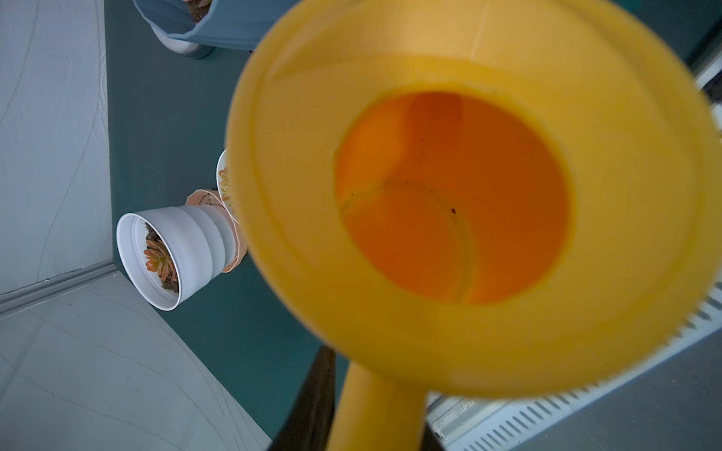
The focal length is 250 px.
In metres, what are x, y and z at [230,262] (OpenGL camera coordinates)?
(-0.197, -0.062, -0.392)

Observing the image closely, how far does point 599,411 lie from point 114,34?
0.825 metres

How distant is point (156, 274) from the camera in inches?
14.93

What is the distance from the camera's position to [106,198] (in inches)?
23.55

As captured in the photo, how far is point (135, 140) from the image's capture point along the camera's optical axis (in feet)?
1.599

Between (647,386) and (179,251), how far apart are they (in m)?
0.489

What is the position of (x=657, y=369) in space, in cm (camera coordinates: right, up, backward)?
(25.6, -12.0, -21.5)

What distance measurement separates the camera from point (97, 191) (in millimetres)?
577

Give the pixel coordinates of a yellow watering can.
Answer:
[450, 202]

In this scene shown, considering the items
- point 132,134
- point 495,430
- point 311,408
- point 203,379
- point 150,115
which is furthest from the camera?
point 203,379

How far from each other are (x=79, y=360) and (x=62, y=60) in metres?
0.566

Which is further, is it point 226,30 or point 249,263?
point 249,263

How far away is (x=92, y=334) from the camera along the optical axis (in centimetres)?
59.2

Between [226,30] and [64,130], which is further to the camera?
[64,130]

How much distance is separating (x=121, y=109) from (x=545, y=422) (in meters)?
0.794

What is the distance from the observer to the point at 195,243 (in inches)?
12.84

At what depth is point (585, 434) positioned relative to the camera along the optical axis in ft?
0.831

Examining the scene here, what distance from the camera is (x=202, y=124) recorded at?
390mm
